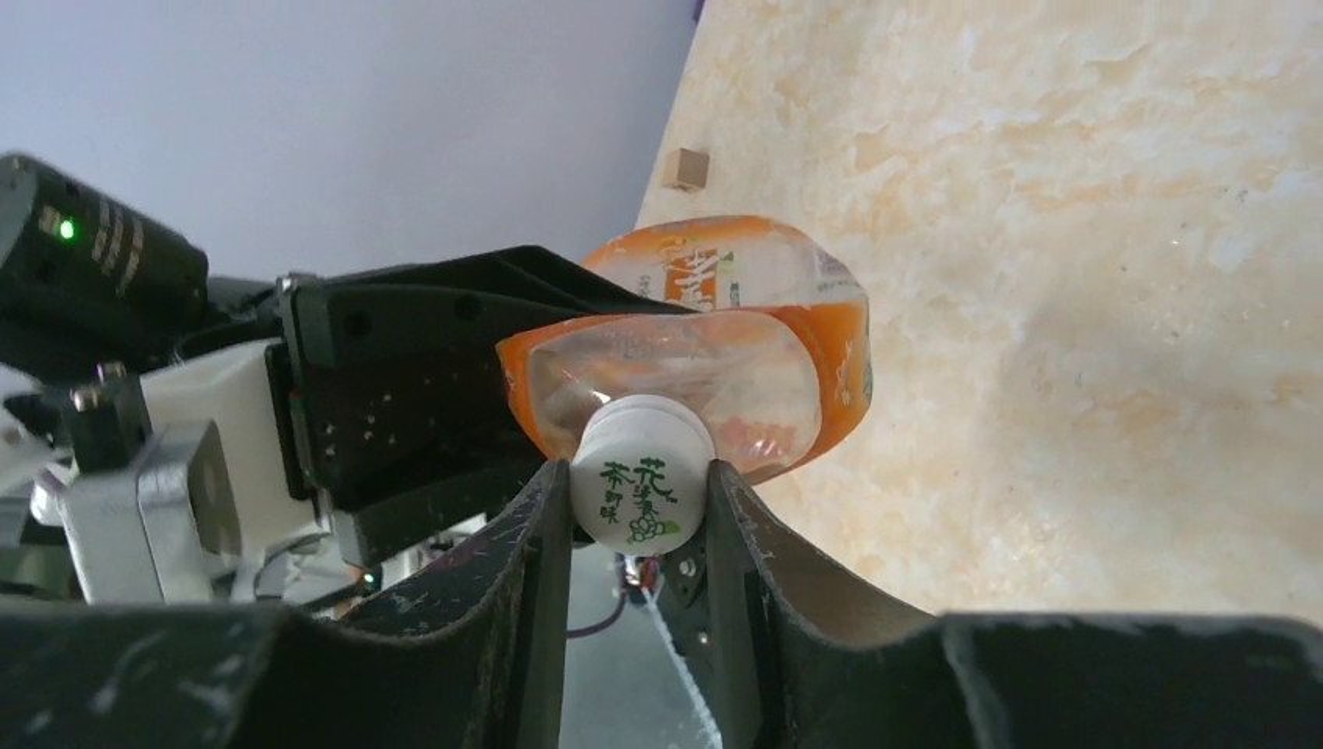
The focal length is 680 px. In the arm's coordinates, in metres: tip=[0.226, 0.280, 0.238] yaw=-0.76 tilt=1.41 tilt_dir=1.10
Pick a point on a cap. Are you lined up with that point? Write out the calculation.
Cap: at (645, 456)
Where the gripper would land if it went straight down: (1168, 539)
Error right in the image ≈ 0.013 m, ignoring height (the point only appears left of the landing spot because of the viewpoint)
Error up in the image ≈ 0.000 m
Image right, in the arm's axes = (cos(yaw), sin(yaw)) = (cos(-0.76), sin(-0.76)) = (0.725, -0.689)
Image up, in the arm's axes = (-sin(yaw), cos(yaw)) = (0.689, 0.725)
Move = error right × image right + error up × image up = 0.013 × (0.725, -0.689) + 0.000 × (0.689, 0.725) = (0.009, -0.009) m
Goal = tip + move = (0.226, 0.280) + (0.009, -0.009) = (0.235, 0.271) m
Length of the move = √(0.009² + (-0.009)²) = 0.013 m
Lined up (within 0.02 m)? 0.013 < 0.02, so yes
